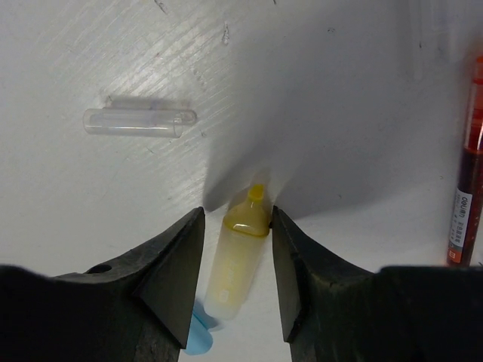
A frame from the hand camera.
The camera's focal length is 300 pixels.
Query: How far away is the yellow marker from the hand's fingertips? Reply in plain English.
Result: 0.9cm in a straight line.
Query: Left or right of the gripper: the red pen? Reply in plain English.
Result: I'm going with right.
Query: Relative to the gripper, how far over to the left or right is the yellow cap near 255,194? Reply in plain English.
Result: It's 0.9cm right.
